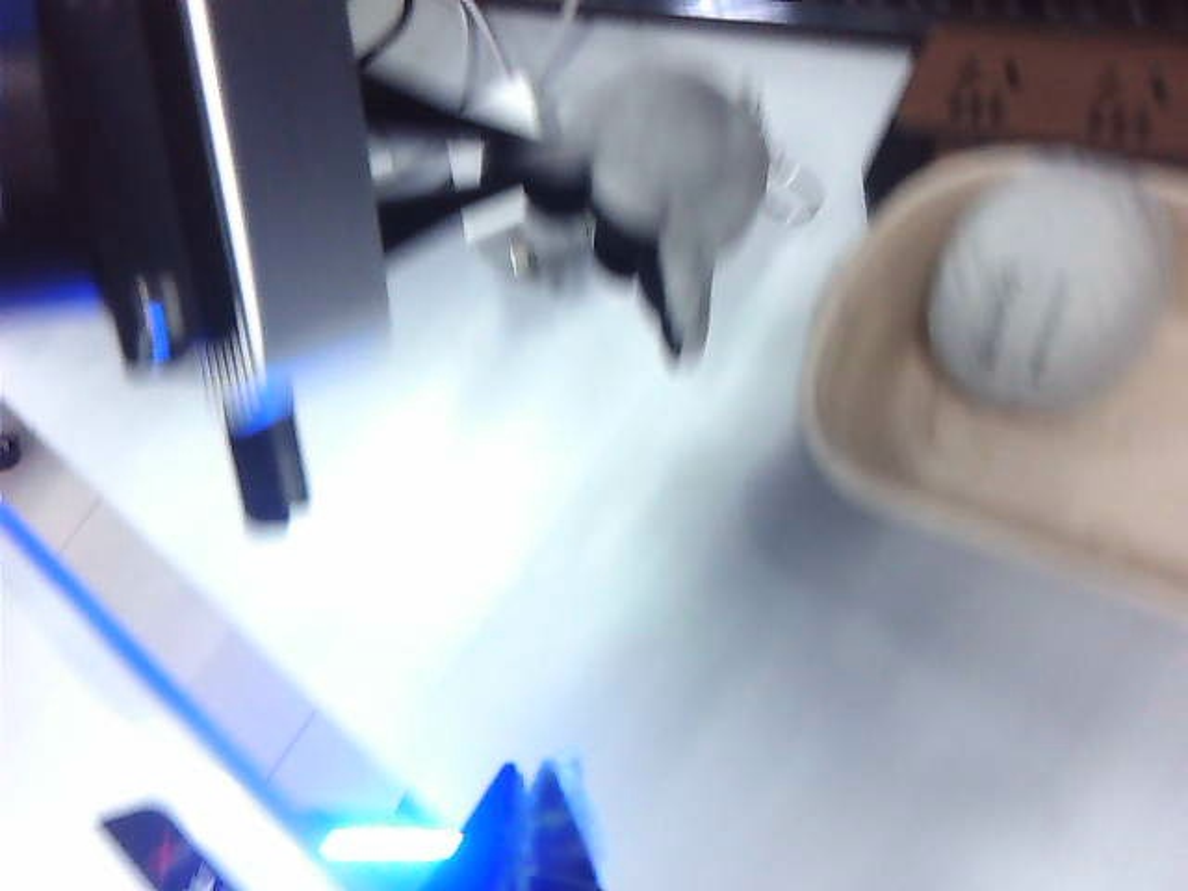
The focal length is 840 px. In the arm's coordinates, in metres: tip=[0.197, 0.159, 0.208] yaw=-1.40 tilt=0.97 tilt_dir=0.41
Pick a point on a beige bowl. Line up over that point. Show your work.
Beige bowl: at (1083, 487)
Spot straight below the gripper: (783, 781)
Gap right in the image ≈ 0.095 m
Gap up in the image ≈ 0.084 m
Image right, in the arm's axes = (cos(yaw), sin(yaw)) = (cos(-1.40), sin(-1.40)) = (0.170, -0.985)
Image up, in the arm's axes = (-sin(yaw), cos(yaw)) = (0.985, 0.170)
Move = gap right × image right + gap up × image up = 0.095 × (0.170, -0.985) + 0.084 × (0.985, 0.170) = (0.099, -0.079) m
New position = tip + move = (0.197, 0.159) + (0.099, -0.079) = (0.296, 0.080) m
Distance to move = √(0.099² + (-0.079)²) = 0.127 m
Already lined up (within 0.02 m)? 0.127 ≥ 0.02, so no
